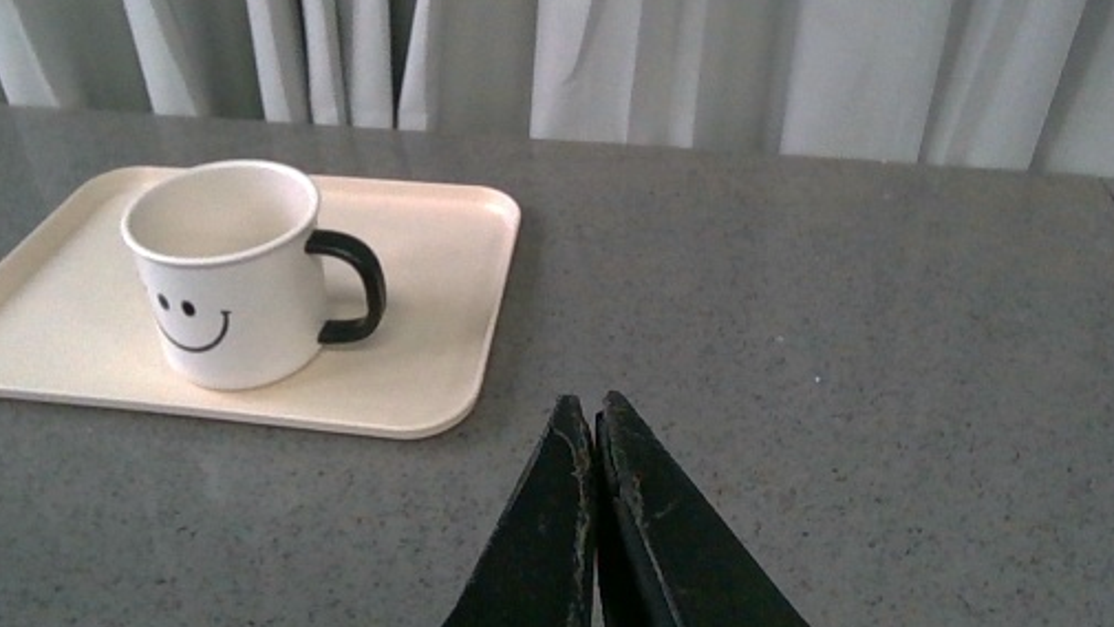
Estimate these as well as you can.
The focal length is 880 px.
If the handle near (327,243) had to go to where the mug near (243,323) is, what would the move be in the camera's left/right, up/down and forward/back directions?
1.5 inches left; 1.5 inches down; 0.4 inches back.

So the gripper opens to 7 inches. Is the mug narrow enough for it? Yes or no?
Yes.

